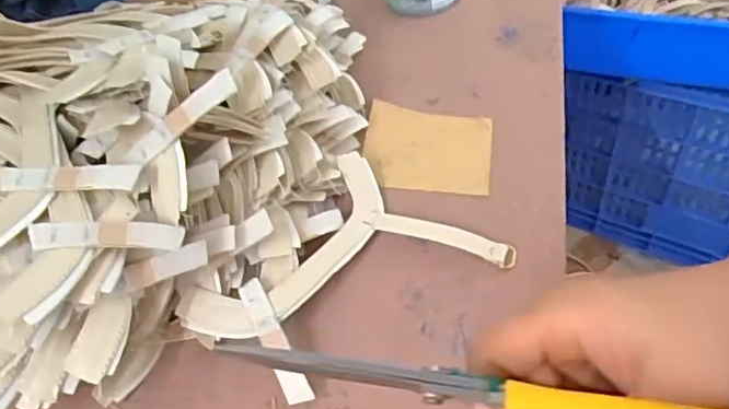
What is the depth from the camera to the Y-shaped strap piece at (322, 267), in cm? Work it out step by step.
Opposite edges: (287, 404), (481, 235)
Real span parallel to the image plane ≈ 15.1 cm
Apparent span = √((481 − 287)² + (404 − 235)²) = 257 px
Focal length ≈ 620 px
Depth = focal length × real span / apparent span = 620 × 15.1 / 257 = 36.4 cm
